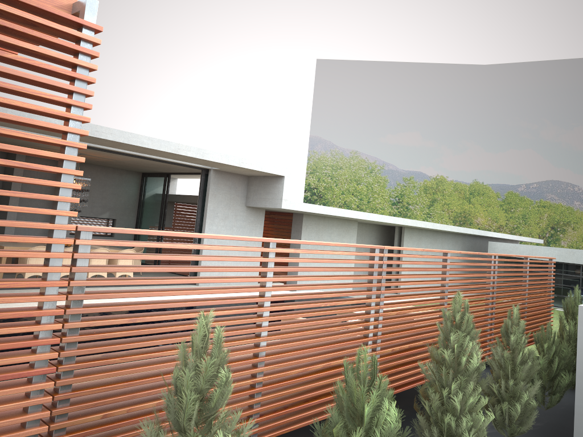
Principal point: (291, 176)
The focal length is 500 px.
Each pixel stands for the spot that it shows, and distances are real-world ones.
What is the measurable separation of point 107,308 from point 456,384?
149 inches

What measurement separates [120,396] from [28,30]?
7.85 feet

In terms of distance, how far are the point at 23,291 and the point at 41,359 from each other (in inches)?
339

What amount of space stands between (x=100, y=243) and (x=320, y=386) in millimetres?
2945

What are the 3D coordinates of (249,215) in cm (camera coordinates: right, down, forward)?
(-127, 121, 1532)

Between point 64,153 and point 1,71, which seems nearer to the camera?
point 1,71

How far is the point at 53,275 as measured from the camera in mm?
3057

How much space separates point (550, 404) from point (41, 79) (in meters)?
8.56

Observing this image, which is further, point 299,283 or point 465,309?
point 299,283

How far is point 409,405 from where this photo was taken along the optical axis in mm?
9233

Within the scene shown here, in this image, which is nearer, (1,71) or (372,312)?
(1,71)

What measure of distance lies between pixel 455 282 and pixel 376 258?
2.17 metres

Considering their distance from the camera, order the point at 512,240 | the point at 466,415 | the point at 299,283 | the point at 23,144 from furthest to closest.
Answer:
the point at 512,240 > the point at 299,283 > the point at 23,144 > the point at 466,415

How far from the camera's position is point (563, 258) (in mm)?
23395

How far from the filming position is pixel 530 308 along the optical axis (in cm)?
1003

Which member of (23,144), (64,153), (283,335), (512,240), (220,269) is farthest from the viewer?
(512,240)

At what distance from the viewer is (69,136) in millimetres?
3129

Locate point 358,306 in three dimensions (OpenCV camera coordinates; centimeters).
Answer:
(74, 144, 556)

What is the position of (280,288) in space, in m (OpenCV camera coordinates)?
(-0.09, 1.01, 4.52)

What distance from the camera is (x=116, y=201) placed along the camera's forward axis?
56.6ft

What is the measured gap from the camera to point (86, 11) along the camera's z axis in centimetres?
321

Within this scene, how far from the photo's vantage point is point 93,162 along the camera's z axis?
51.7ft

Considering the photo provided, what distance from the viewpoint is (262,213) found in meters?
15.7
